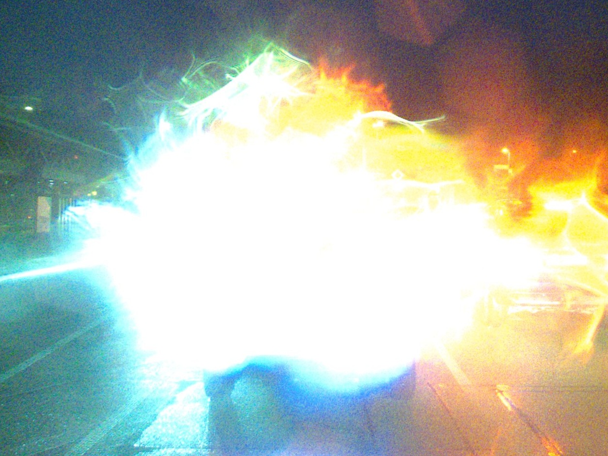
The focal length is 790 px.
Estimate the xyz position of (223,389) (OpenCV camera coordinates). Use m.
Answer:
(-0.61, 1.18, 6.12)

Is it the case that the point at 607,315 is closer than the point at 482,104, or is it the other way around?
the point at 607,315

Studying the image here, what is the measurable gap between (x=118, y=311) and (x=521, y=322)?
249 inches

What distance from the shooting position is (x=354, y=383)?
5.98 meters

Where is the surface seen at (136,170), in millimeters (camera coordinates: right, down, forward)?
(-13333, -4380, 63698)

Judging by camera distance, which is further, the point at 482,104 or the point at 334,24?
the point at 482,104

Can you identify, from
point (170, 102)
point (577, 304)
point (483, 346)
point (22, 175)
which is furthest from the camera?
point (22, 175)

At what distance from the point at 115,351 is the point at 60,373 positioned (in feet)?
3.87

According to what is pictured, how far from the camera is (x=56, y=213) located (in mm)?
32274

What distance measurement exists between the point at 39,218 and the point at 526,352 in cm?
2666

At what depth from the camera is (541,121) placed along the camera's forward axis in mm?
47292

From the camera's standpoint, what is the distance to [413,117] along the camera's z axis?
4983 cm

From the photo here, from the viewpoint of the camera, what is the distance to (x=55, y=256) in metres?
26.0

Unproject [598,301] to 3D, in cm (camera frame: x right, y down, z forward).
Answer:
(380, 91, 993)

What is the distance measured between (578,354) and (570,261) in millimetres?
1391

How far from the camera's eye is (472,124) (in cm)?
4922

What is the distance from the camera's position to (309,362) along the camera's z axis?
5.99 m

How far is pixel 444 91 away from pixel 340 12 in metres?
44.8

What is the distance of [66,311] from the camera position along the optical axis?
1245cm

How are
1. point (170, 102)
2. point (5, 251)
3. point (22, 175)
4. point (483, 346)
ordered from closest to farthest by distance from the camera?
point (483, 346)
point (170, 102)
point (5, 251)
point (22, 175)

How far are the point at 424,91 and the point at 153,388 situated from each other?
146 feet

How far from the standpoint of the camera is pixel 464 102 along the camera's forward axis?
49.2m

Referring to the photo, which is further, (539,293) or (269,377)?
(539,293)
